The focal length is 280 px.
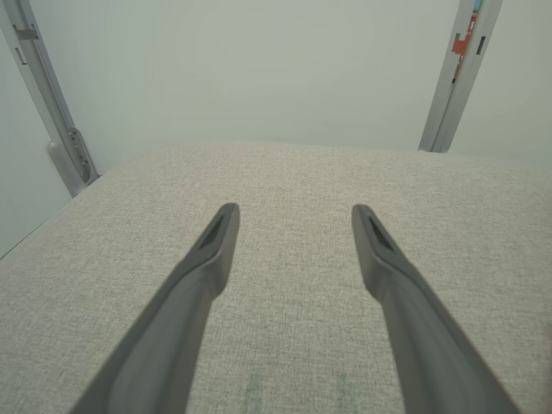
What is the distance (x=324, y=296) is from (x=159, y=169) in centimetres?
27.4

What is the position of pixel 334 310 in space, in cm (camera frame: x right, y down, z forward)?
(4.0, 7.1, 19.4)

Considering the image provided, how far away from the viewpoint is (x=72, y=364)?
0.570 ft

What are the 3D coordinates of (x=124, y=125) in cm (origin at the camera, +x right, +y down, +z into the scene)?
(-42.7, -23.2, 78.9)

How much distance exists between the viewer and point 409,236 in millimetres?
246

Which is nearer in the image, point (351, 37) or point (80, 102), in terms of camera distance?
point (351, 37)

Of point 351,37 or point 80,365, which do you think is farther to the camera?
point 351,37

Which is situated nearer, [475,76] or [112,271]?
[112,271]

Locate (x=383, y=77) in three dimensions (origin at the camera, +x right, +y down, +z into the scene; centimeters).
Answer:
(24.0, -29.0, 61.0)

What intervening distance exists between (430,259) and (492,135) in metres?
0.61

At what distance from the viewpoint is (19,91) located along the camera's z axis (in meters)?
0.61

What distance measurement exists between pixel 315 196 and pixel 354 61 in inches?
17.84

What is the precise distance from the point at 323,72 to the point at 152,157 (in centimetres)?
43.1

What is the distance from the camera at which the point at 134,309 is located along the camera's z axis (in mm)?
202

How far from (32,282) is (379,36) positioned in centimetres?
68.0

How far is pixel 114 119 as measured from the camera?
2.569ft

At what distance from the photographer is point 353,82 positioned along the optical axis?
626 millimetres

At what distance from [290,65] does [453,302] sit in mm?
590

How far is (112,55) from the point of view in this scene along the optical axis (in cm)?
67.8

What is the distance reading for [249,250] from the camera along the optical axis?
0.24 metres

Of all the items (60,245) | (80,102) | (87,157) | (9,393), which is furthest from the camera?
(87,157)

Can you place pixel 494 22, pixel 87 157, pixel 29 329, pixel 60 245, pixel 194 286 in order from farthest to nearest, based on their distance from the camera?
1. pixel 87 157
2. pixel 494 22
3. pixel 60 245
4. pixel 29 329
5. pixel 194 286

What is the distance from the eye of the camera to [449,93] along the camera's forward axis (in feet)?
2.00
